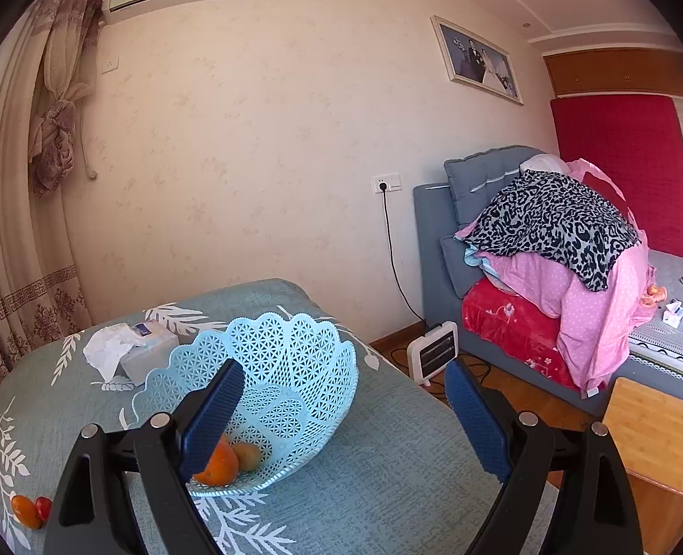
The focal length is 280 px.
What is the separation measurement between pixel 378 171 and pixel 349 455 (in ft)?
4.48

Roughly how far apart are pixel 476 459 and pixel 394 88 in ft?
5.46

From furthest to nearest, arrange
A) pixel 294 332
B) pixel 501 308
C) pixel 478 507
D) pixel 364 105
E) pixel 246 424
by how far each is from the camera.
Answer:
pixel 364 105 > pixel 501 308 > pixel 294 332 > pixel 246 424 > pixel 478 507

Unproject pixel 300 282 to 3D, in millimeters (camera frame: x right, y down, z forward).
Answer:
(-190, 24, 1285)

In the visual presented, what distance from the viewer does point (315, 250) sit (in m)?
1.29

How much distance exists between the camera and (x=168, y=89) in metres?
0.83

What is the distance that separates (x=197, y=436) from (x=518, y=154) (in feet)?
7.14

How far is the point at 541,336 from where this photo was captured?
91.7 cm

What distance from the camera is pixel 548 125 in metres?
2.19

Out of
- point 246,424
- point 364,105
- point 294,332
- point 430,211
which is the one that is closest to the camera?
point 246,424

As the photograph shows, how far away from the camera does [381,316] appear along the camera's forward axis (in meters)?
1.53

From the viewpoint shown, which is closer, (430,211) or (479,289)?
(479,289)

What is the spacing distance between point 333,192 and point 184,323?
38.80 inches

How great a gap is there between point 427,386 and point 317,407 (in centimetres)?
115.8

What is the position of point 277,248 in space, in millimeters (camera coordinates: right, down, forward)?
(-280, -130, 1207)

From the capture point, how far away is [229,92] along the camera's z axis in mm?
957

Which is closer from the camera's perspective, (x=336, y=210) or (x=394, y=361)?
(x=336, y=210)

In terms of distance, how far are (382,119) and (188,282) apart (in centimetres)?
123.4

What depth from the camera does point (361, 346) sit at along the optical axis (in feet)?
1.07

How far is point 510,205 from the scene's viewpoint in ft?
4.00

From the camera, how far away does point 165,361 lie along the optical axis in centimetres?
31.9

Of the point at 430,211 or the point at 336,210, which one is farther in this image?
the point at 430,211

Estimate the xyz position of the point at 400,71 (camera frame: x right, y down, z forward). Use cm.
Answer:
(33.9, -120.2, 128.8)
